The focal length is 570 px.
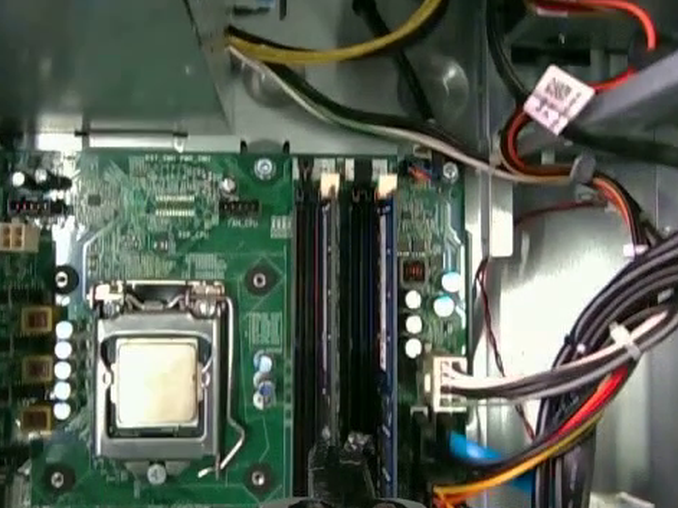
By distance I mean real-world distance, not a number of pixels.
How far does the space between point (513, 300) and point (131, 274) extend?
0.511 ft

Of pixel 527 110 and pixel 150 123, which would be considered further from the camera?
pixel 150 123

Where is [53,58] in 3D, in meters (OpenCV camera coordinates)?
(-0.074, -0.051, 0.142)

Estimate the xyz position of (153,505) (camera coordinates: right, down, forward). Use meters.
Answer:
(-0.070, 0.095, 0.211)

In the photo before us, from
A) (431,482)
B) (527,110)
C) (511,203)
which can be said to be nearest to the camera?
(527,110)

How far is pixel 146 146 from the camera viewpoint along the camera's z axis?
0.719 feet

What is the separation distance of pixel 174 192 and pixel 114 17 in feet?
0.332

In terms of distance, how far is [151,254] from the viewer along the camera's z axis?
0.214 meters

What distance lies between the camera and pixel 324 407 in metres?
0.216

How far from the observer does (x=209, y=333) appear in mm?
211

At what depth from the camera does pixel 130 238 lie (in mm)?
213

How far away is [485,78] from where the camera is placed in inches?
9.32

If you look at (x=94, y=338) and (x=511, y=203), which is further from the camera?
(x=511, y=203)

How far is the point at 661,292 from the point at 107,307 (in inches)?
7.32

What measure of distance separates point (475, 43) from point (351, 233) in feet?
0.327

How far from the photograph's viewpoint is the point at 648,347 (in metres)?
0.173

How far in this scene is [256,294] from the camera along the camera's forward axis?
8.54 inches

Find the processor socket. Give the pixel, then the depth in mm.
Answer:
(157, 384), 207 mm

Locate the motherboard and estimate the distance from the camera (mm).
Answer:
[176, 210], 216 mm
